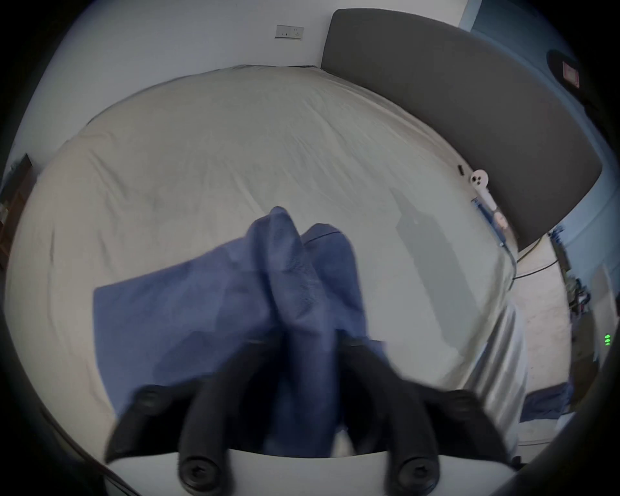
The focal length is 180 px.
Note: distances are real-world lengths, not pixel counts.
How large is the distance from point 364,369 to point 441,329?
192 mm

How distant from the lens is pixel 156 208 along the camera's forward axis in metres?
0.18

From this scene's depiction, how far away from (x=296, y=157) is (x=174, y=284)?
0.24 m

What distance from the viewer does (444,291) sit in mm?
208

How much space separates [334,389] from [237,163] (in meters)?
0.28

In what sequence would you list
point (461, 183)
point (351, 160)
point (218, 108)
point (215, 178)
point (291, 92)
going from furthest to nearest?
point (291, 92), point (461, 183), point (218, 108), point (351, 160), point (215, 178)

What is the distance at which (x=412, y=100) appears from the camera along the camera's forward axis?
512 millimetres

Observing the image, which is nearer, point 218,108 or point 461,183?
point 218,108

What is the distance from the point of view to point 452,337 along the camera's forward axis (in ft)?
0.58

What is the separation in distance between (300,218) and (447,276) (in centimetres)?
22.7

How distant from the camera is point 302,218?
0.21 meters

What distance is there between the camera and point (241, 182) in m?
0.22

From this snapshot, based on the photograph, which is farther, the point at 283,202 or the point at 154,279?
the point at 283,202

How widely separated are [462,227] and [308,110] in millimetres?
439

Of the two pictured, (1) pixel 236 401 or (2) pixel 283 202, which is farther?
(2) pixel 283 202

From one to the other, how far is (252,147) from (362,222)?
0.696 feet

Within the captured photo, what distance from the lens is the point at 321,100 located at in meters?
0.43

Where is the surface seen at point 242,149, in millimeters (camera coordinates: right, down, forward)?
(-110, -159, 255)

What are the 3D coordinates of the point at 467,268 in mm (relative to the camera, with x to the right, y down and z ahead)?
(267, 33, 238)

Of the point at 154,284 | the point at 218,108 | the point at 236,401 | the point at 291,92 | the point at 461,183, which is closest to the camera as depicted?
the point at 236,401

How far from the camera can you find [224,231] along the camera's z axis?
186 millimetres

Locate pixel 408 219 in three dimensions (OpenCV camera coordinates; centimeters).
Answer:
(15.0, -4.5, 25.3)

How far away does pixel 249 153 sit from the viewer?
25.4 centimetres
